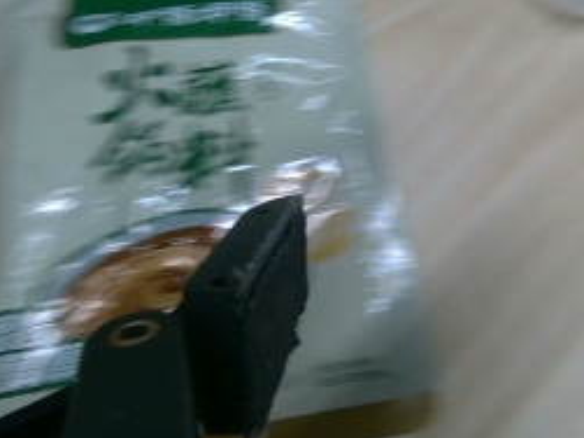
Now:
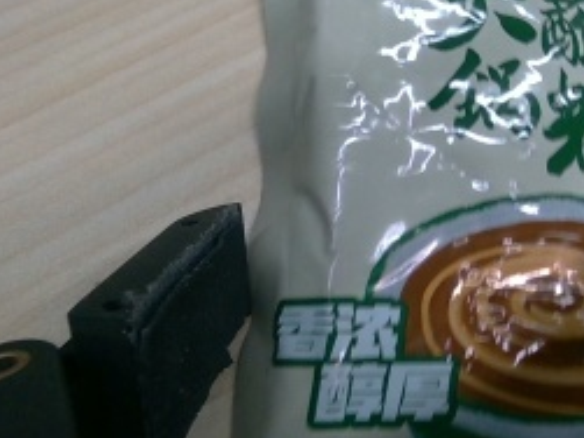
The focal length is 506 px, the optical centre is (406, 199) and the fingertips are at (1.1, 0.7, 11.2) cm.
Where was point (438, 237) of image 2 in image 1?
[83, 256]
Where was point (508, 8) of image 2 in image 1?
[158, 83]
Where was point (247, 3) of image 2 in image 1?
out of view
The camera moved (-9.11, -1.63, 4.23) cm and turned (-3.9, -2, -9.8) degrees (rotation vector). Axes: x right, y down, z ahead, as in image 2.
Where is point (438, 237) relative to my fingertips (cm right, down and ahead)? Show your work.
Match in image 1: (83, 256)
Lens distortion: small
With the camera's turn undone = (83, 256) rotated by (3.9, 2, 9.8) degrees = (106, 168)
Shift in x = 106 - 438 = -332 px
Pixels from centre = 106 - 406 = -300 px
Depth = (focal length * move right - pixels from centre * move ahead) / shift = (506 * (-9.11) - (-300) * 4.23) / (-332) = (-4609.66 - (-1269)) / (-332) = -3340.66 / (-332) = 10.1 cm
Right of the camera = (x - centre x) * depth / focal length = (438 - 406) * 10.1 / 506 = 0.6 cm
Down from the camera = (y - centre y) * depth / focal length = (237 - 199) * 10.1 / 506 = 0.8 cm
Offset = (right, down, depth) - fingertips = (0.6, 0.8, 10.1) - (1.1, 0.7, 11.2) = (-0.5, 0.1, -1.1) cm
If I closed now, would that point be between the fingertips? yes
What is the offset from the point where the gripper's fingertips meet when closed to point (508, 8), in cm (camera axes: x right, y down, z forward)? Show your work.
Match in image 1: (158, 83)
Lens distortion: small
With the camera's turn undone = (158, 83) rotated by (3.9, 2, 9.8) degrees = (201, 9)
Shift in x = 201 - 508 = -307 px
Pixels from centre = 201 - 406 = -205 px
Depth = (focal length * move right - pixels from centre * move ahead) / shift = (506 * (-9.11) - (-205) * 4.23) / (-307) = (-4609.66 - (-867.15)) / (-307) = -3742.51 / (-307) = 12.2 cm
Right of the camera = (x - centre x) * depth / focal length = (508 - 406) * 12.2 / 506 = 2.5 cm
Down from the camera = (y - centre y) * depth / focal length = (8 - 199) * 12.2 / 506 = -4.6 cm
Offset = (right, down, depth) - fingertips = (2.5, -4.6, 12.2) - (1.1, 0.7, 11.2) = (1.4, -5.3, 1.0) cm
If I closed now, would that point be between the fingertips? no
